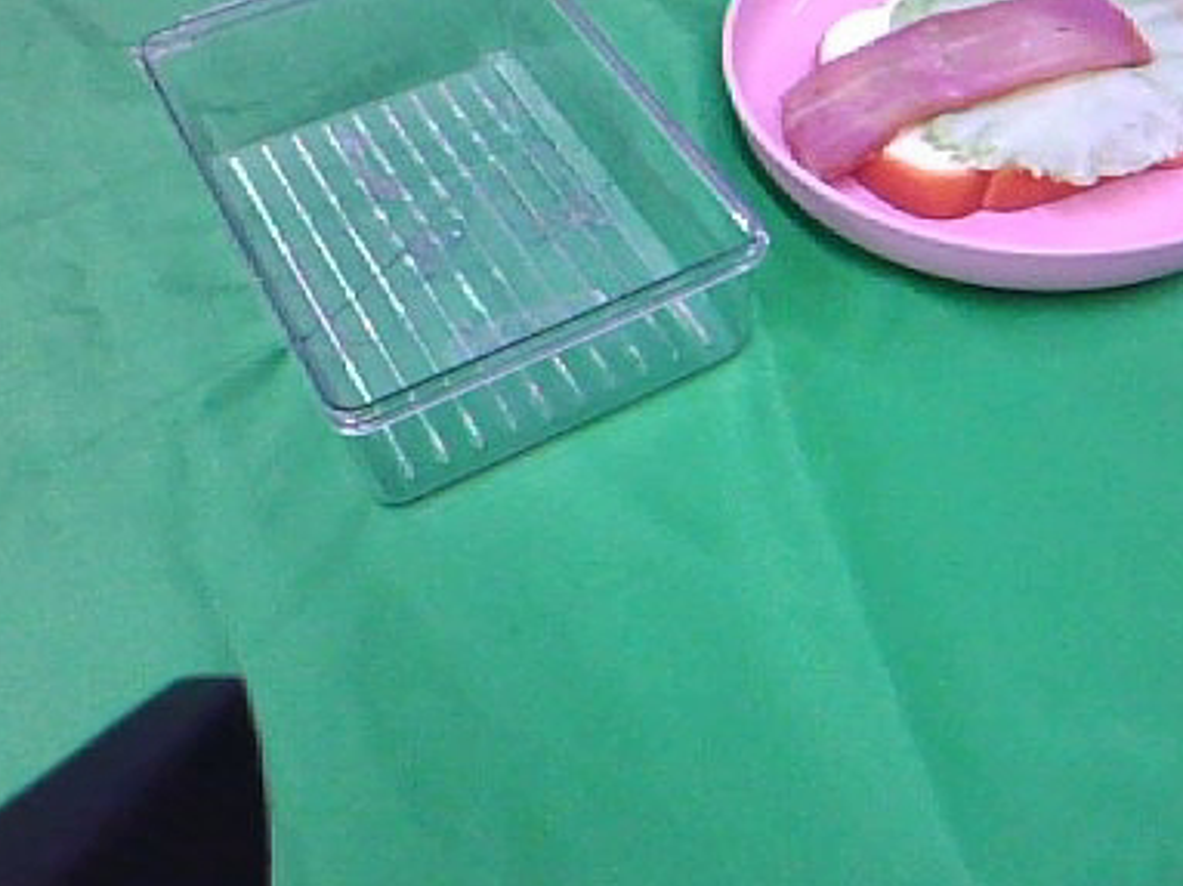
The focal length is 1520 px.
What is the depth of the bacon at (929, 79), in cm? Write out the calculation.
Real size: about 12.1 cm
Edges: (785, 133), (1118, 9)
Size in pixels = sqrt((1118 - 785)^2 + (133 - 9)^2) = 355 px
Depth = focal length * real size / size in pixels = 1520 * 12.1 / 355 = 51.8 cm
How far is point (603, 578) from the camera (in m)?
0.419
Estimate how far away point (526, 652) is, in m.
0.405
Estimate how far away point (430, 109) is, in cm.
54.9
